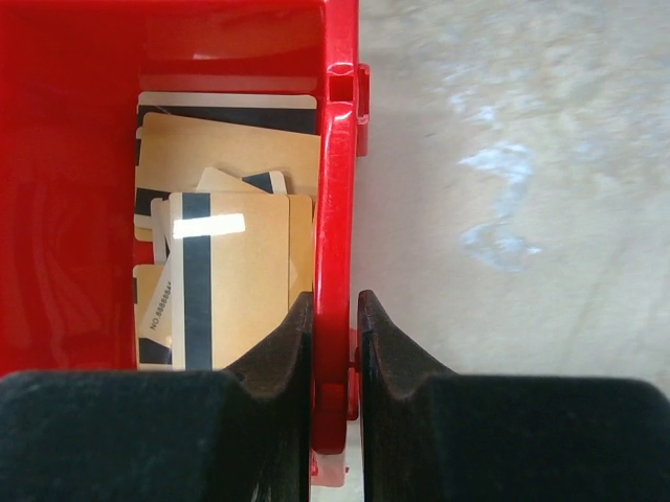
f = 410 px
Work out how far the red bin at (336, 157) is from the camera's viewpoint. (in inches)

4.6

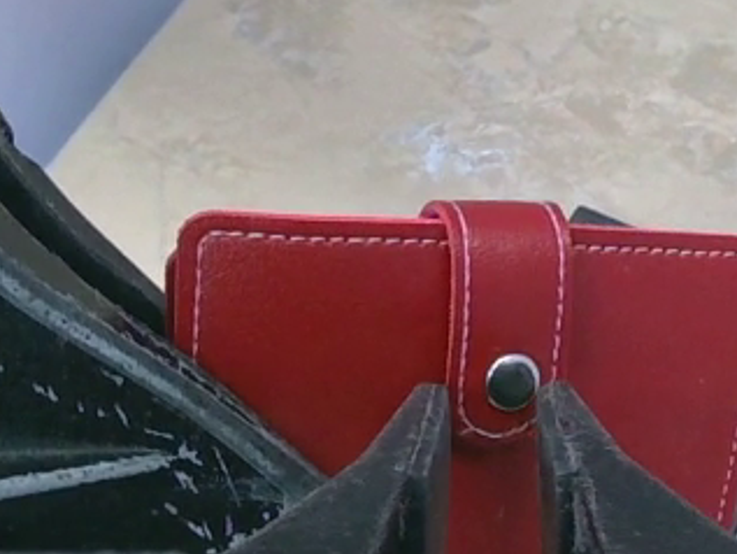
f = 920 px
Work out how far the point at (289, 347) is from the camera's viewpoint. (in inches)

5.6

